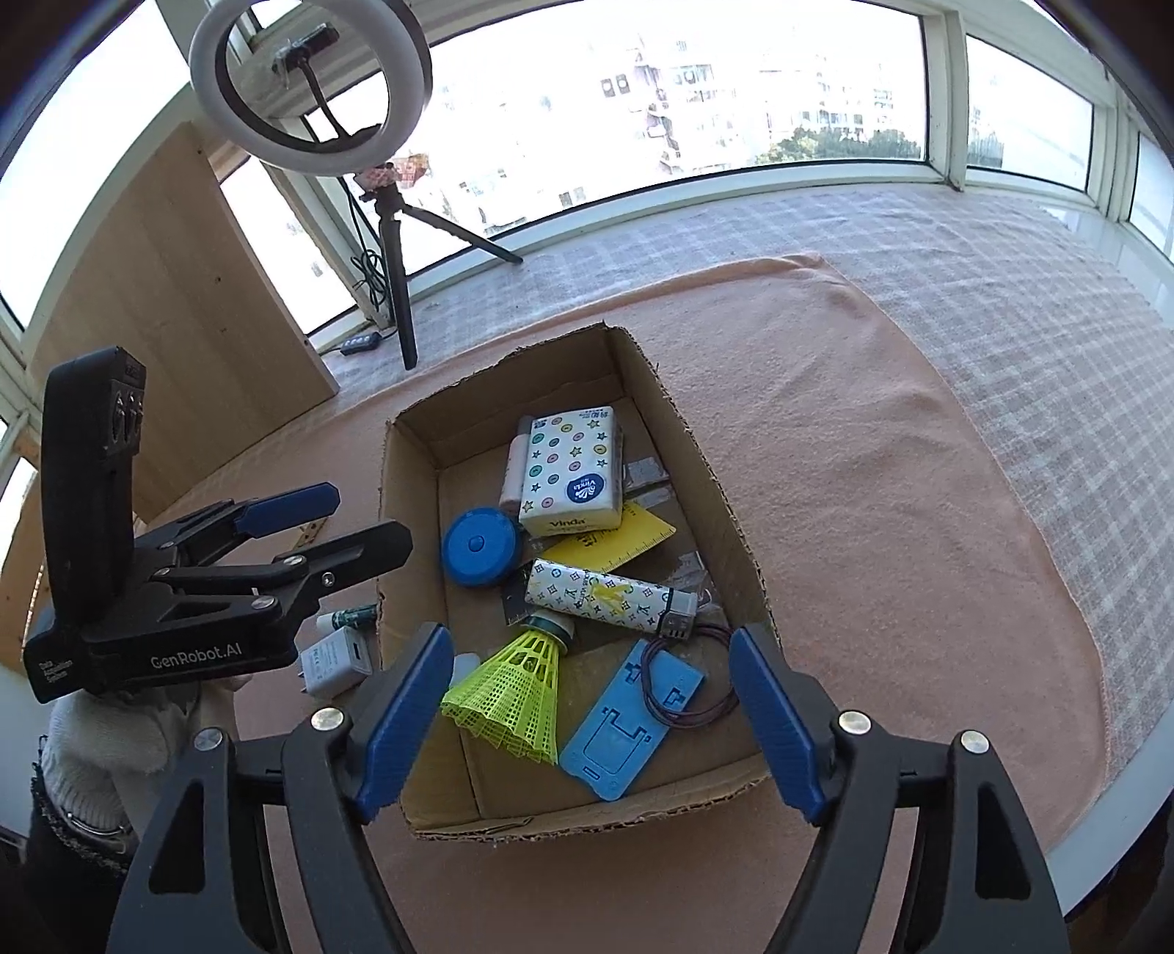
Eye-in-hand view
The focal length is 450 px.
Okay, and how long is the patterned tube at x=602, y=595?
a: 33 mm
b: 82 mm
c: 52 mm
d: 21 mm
b
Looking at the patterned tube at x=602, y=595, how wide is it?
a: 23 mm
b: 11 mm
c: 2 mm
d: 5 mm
a
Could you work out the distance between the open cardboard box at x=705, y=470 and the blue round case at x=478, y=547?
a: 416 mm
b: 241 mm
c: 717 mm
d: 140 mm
d
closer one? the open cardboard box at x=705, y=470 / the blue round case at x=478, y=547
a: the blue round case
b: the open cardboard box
b
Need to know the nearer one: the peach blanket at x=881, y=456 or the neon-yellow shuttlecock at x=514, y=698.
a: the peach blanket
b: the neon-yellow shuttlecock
b
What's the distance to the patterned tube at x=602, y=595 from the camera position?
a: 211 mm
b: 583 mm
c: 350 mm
a
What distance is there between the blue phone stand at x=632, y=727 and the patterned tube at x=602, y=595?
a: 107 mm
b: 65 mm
b
